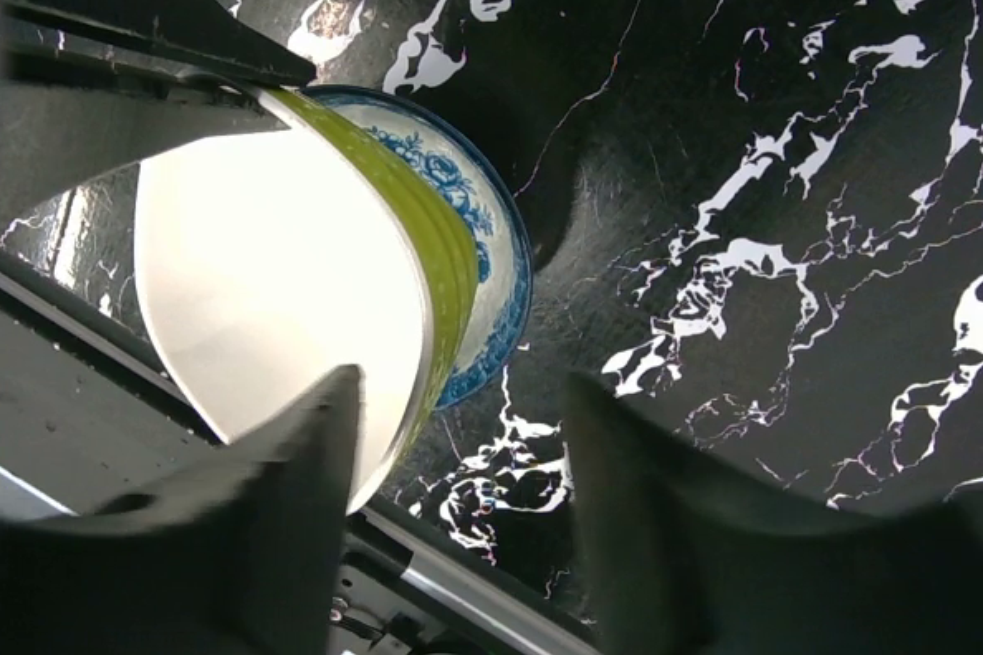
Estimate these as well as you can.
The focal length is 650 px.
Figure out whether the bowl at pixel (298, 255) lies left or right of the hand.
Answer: Left, I think.
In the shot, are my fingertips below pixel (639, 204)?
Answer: Yes.
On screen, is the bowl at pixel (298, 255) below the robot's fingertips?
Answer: No.
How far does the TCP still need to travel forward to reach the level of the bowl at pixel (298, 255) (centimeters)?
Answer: The bowl at pixel (298, 255): 5.3cm.
